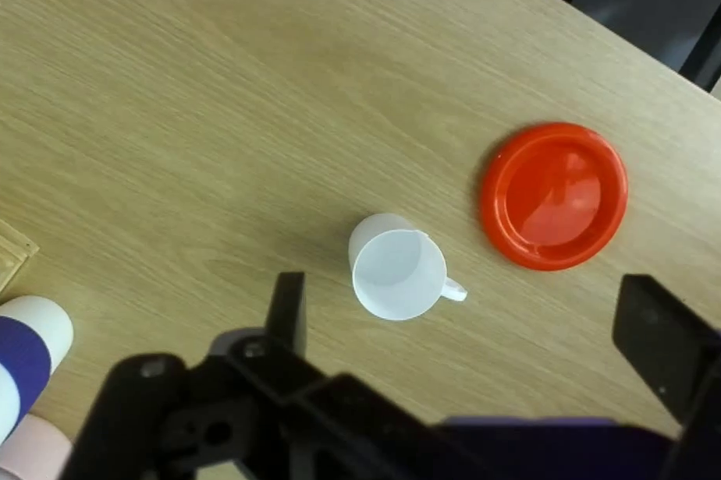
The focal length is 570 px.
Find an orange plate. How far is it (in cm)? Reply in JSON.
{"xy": [554, 193], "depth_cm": 52.0}
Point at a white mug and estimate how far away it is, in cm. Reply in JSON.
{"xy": [401, 281], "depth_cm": 44.5}
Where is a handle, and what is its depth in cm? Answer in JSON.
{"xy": [453, 291], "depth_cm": 45.4}
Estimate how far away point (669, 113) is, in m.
0.520
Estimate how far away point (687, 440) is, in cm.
7.9
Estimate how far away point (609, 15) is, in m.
1.004
